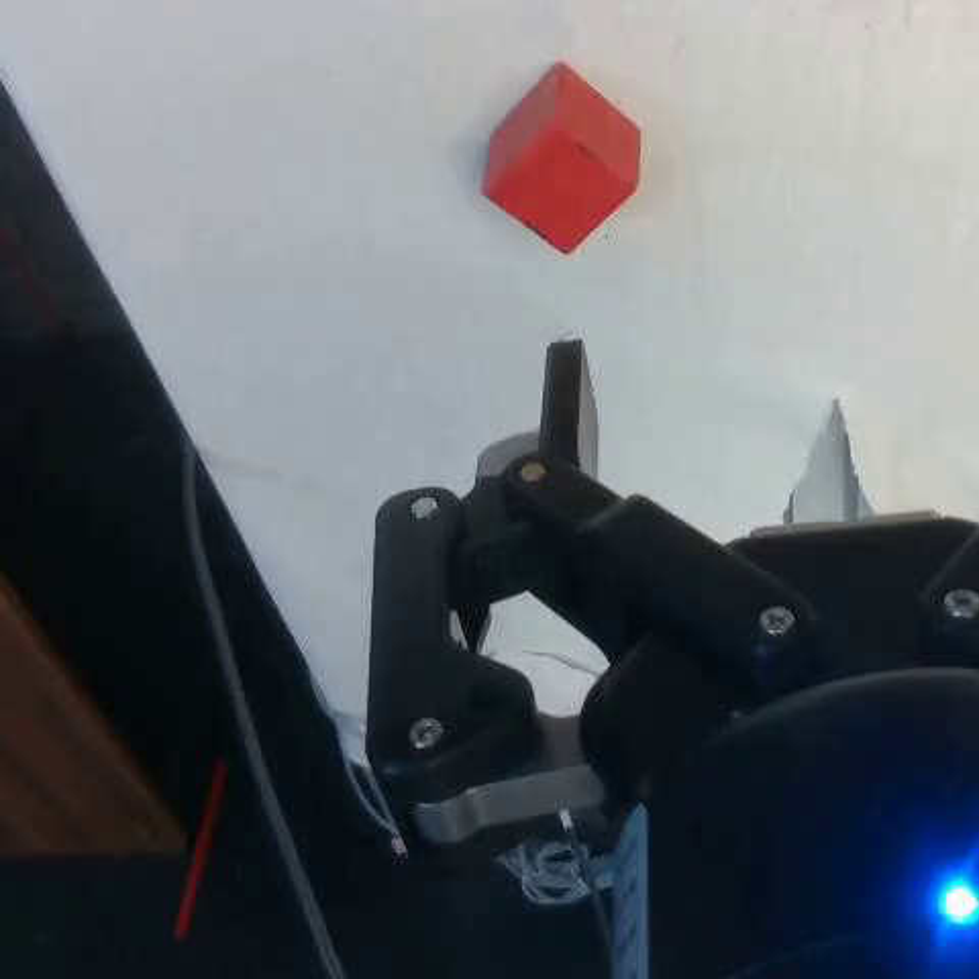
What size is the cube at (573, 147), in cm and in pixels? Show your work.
Real span ≈ 6.6 cm
Edges: (516, 214), (611, 105)
Apparent span = √((611 - 516)² + (214 - 105)²) = 145 px
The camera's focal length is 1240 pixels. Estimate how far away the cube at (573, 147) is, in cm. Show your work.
Distance from the camera = focal length · real span / apparent span = 1240 · 6.6 / 145 = 56.4 cm
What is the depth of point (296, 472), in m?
0.75
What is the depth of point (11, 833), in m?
1.37
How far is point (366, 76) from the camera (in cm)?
55.6
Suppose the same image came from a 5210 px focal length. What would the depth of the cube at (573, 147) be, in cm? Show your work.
Distance from the camera = focal length · real span / apparent span = 5210 · 6.6 / 145 = 237.1 cm
